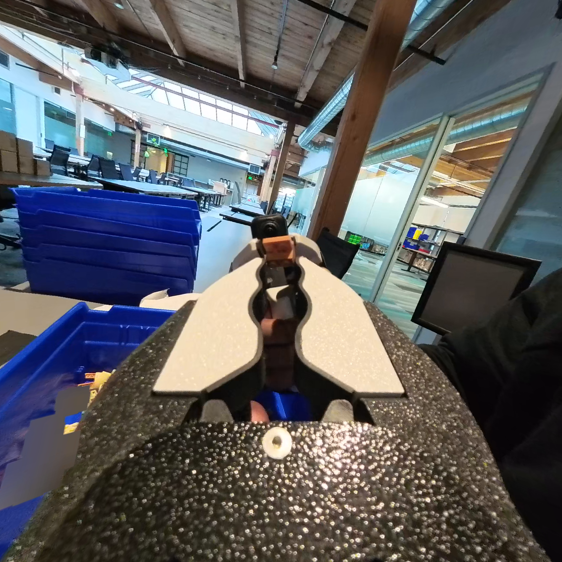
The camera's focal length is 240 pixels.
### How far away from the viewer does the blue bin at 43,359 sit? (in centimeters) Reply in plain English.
The estimated depth of the blue bin at 43,359 from the camera is 22.6 cm.

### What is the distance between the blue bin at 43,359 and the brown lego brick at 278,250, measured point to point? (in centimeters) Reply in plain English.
A string stretched from the blue bin at 43,359 to the brown lego brick at 278,250 would measure 25.9 cm.

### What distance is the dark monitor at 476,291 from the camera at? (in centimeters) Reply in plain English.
The dark monitor at 476,291 has a depth from the camera of 75.6 cm.

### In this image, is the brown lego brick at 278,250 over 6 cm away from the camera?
Yes.

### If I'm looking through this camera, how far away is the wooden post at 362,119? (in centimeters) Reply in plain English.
From the lens, the wooden post at 362,119 is about 142.4 cm away.

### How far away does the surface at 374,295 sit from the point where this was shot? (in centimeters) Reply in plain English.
In camera coordinates, the surface at 374,295 has a depth of 318.5 cm.

